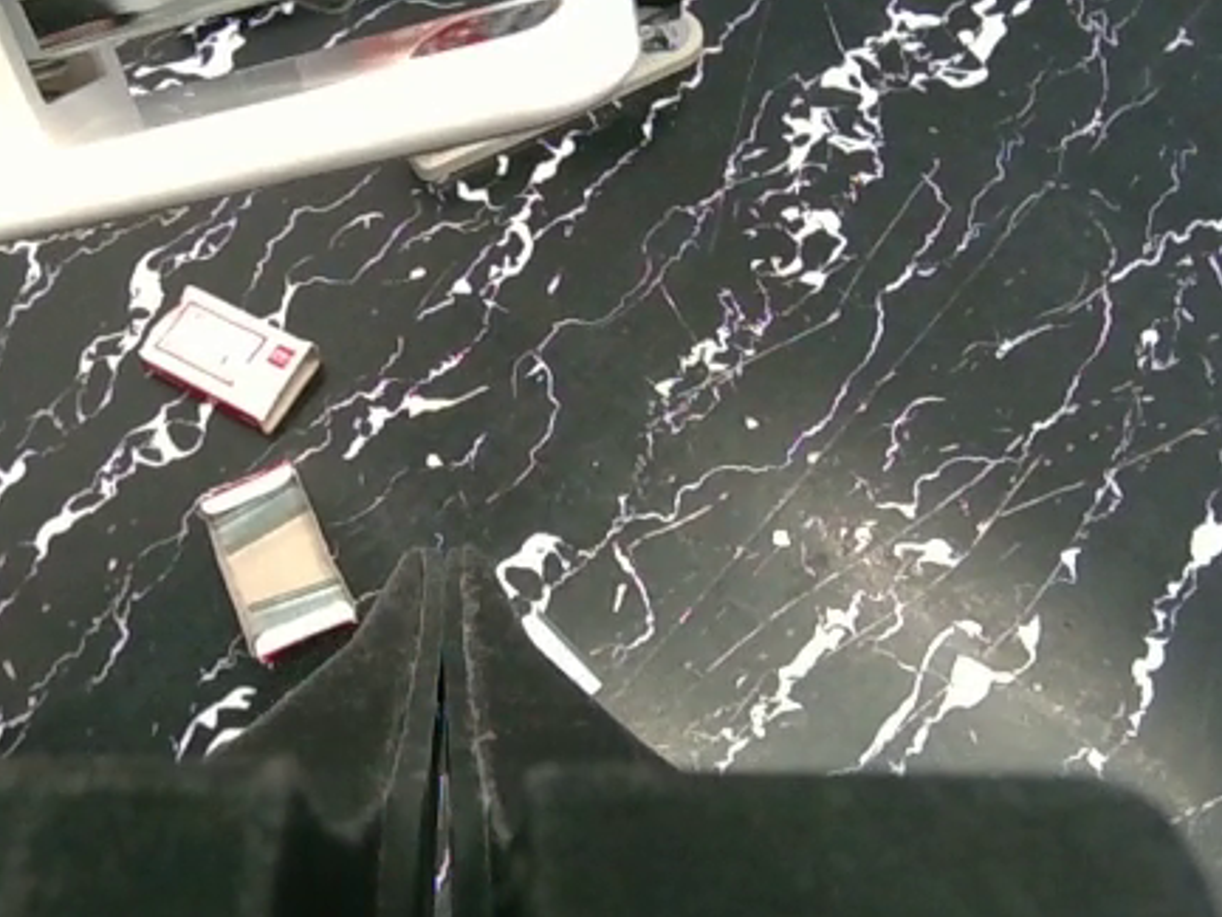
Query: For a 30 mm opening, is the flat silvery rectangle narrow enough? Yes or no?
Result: no
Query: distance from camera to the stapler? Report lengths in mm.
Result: 117
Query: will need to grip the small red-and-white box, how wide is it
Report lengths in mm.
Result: 39
